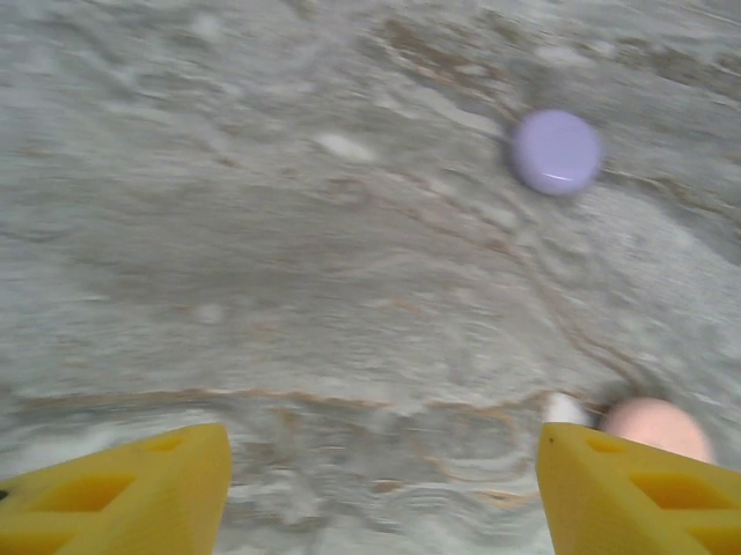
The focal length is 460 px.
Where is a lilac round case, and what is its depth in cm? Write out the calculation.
Pixel: (557, 147)
Opposite edges: (512, 152), (602, 152)
Apparent size = 602 - 512 = 90 px
Actual size ≈ 5.1 cm
Distance = focal length · actual size / apparent size = 460 · 5.1 / 90 = 26.1 cm
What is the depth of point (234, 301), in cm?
22.1
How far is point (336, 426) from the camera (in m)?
0.210
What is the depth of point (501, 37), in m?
0.287
